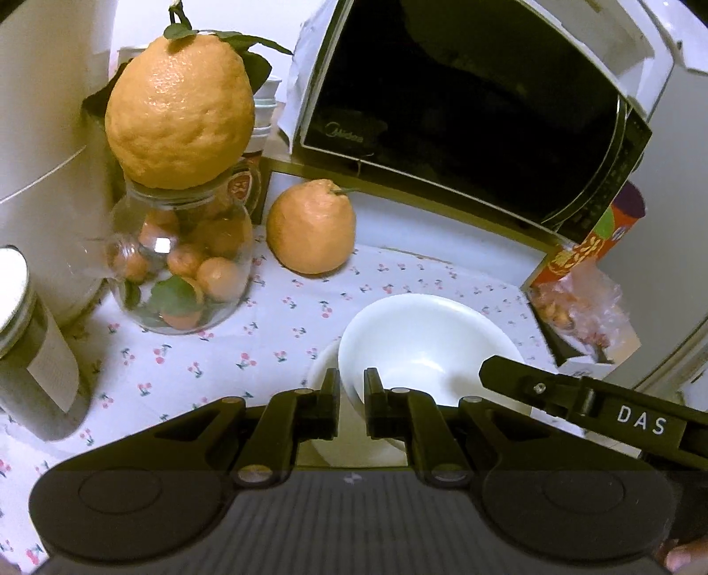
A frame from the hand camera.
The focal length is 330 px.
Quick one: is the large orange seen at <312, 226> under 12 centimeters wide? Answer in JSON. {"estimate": true}
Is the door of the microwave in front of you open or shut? The microwave door is shut.
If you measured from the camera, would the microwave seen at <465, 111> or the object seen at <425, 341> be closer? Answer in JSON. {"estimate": "object seen at <425, 341>"}
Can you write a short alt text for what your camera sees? A robot gripper reaches toward a white bowl on a patterned tablecloth, with orange citrus fruits, a clear glass container and a black microwave behind it.
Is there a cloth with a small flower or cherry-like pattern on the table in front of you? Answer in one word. Yes
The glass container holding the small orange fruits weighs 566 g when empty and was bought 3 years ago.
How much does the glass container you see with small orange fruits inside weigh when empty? The glass container weighs 566 g when empty.
